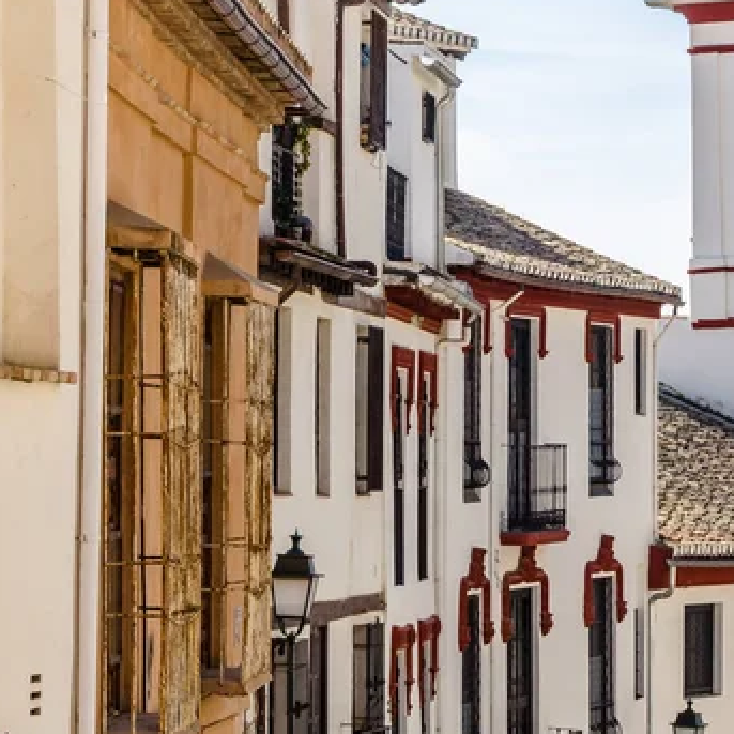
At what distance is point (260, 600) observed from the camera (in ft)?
50.3

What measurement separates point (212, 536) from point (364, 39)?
10.0 meters

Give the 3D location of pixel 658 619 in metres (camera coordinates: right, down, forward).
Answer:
(3.55, 3.08, 34.81)

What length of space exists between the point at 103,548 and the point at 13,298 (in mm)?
1811

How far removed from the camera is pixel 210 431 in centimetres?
1484

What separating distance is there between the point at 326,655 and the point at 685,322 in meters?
18.4

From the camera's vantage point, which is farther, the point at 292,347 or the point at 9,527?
the point at 292,347

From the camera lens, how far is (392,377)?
25292mm

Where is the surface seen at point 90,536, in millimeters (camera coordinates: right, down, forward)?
(-1080, 661, 11175)

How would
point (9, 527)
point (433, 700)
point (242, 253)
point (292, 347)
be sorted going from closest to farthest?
point (9, 527) < point (242, 253) < point (292, 347) < point (433, 700)

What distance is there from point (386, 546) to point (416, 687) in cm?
202

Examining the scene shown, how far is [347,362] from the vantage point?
23.3 metres

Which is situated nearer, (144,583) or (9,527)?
(9,527)

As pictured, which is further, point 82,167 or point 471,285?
point 471,285

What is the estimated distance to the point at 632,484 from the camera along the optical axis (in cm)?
3405

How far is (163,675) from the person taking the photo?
12.2 m

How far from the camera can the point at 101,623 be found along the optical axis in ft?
38.2

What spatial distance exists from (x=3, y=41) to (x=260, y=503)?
559 cm

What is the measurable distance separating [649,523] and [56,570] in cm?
2440

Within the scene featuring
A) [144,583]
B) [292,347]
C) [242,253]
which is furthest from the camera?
[292,347]

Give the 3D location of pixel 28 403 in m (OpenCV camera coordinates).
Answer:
(-1.21, 0.13, 10.24)

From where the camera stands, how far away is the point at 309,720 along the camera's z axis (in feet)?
72.3

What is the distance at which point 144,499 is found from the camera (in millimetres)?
12187
